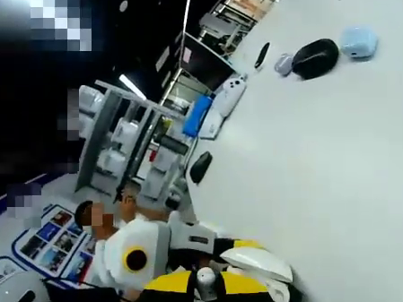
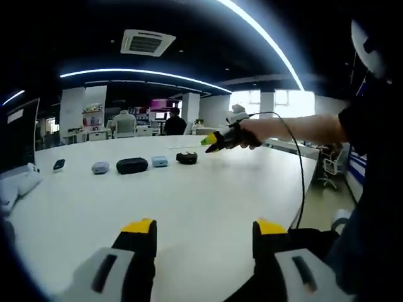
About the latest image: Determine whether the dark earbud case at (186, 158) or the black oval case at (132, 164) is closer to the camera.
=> The black oval case.
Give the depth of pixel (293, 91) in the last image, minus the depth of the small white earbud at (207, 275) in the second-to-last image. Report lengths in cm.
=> 337.1 cm.
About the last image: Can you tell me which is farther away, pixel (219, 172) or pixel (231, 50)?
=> Pixel (231, 50).
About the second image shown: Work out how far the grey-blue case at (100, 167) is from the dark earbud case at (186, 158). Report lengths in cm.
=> Approx. 26.2 cm.
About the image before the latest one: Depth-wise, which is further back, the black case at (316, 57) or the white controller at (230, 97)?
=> The white controller.
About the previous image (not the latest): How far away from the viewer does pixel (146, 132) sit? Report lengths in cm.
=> Approx. 254.3 cm.
